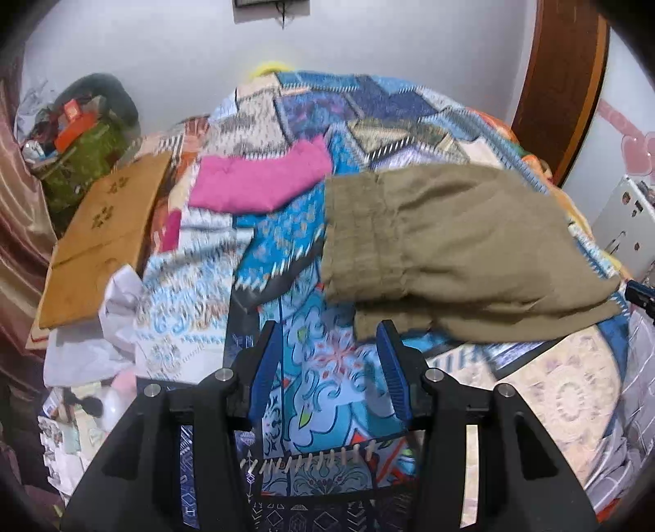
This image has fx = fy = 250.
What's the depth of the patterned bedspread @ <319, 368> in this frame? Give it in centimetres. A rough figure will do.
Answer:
17
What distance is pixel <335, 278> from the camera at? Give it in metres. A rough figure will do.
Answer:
0.16
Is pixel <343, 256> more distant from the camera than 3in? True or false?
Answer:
true
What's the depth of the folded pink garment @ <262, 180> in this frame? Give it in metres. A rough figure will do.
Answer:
0.41
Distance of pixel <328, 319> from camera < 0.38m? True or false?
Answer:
true
